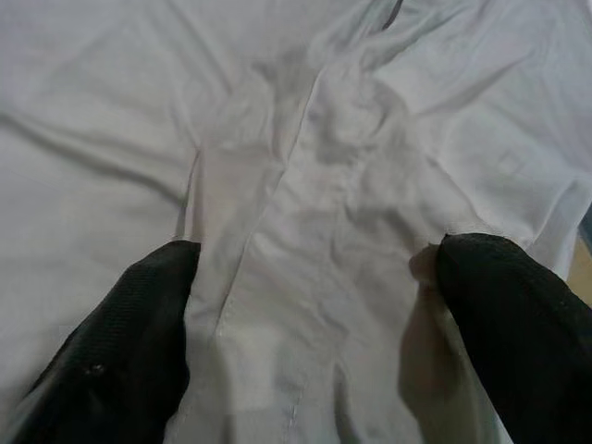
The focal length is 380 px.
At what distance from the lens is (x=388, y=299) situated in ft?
0.32

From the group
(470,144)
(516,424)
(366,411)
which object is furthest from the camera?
(470,144)

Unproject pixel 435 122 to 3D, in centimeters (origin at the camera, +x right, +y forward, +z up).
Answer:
(4.6, 12.4, 3.3)

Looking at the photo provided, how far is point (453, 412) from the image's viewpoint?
0.09 meters

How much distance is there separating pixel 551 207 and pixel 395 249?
0.06m

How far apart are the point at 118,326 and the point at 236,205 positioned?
4.5 centimetres

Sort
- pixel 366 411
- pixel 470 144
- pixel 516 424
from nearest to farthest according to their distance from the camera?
1. pixel 516 424
2. pixel 366 411
3. pixel 470 144

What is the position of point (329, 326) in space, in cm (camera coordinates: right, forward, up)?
(0.8, 9.2, -2.5)

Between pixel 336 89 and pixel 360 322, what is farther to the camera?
pixel 336 89

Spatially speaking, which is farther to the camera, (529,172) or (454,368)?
(529,172)

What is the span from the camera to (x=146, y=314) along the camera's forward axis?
68 millimetres

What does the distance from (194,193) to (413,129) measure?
7.4cm

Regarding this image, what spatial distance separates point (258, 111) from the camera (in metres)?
0.12

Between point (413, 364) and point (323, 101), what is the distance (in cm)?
8.1

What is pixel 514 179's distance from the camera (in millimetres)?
124

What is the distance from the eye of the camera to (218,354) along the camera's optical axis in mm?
84

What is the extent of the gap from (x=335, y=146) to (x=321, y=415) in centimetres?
7.1

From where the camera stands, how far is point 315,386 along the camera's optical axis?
0.287 feet

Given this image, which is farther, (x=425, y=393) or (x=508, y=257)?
(x=425, y=393)

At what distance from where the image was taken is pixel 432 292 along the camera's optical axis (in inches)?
3.72

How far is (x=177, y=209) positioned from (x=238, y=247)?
20 mm

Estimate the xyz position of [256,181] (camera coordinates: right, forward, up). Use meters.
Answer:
(-0.011, 0.102, 0.011)

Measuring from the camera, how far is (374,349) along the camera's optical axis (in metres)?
0.09
